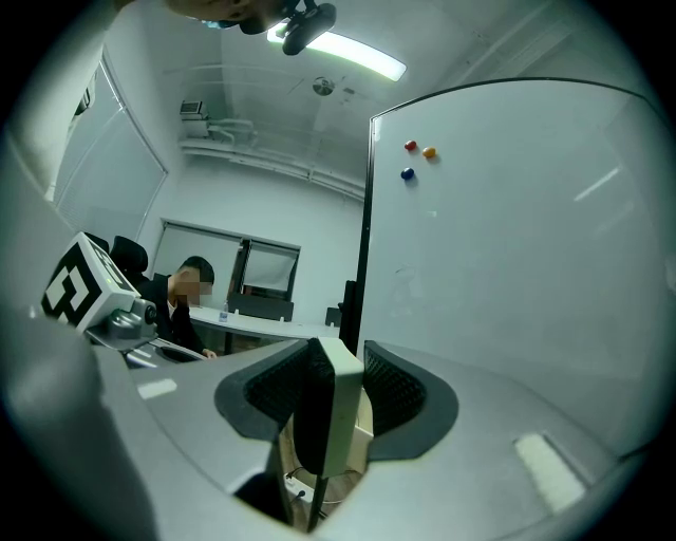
farther from lens, the spot at pixel 401,126 or the spot at pixel 408,292: the spot at pixel 401,126
farther from lens, the spot at pixel 391,217 or the spot at pixel 355,383: the spot at pixel 391,217
farther from lens, the spot at pixel 469,312 or the spot at pixel 281,301: the spot at pixel 281,301
the spot at pixel 202,221 depth from viewpoint: 69.4 inches
Distance (the spot at pixel 281,301, the spot at pixel 469,312): 78.1 inches
the spot at pixel 408,292 / the spot at pixel 202,221 distance: 102.3 inches
the spot at pixel 401,126–the spot at pixel 355,383 distance: 22.0 inches
